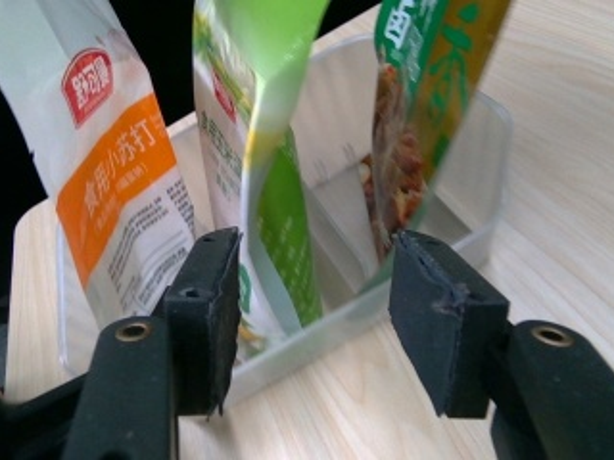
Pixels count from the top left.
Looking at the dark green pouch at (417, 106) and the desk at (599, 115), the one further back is the desk.
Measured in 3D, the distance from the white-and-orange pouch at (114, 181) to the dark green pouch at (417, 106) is 13.8 centimeters.
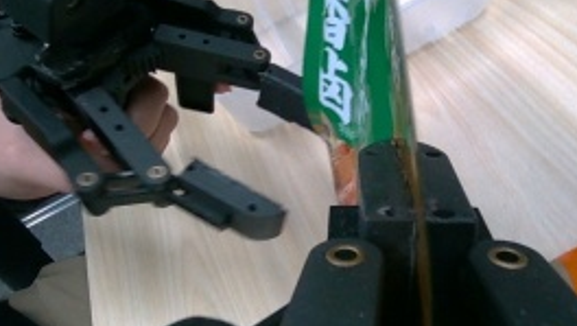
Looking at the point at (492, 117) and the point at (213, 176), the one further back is the point at (492, 117).
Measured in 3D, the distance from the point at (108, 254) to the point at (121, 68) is 18.0 centimeters.
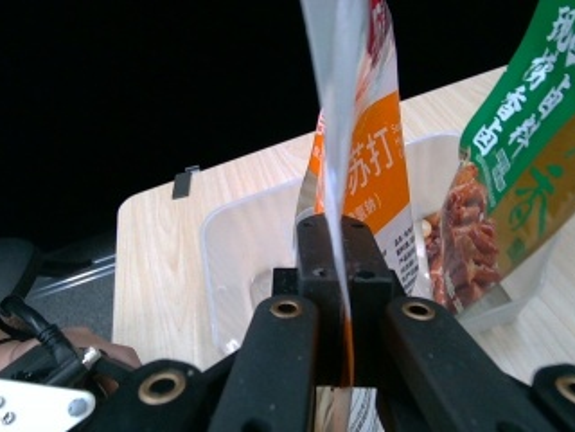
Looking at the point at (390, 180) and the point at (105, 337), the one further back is the point at (105, 337).
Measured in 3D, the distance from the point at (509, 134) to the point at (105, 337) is 120.7 centimeters.
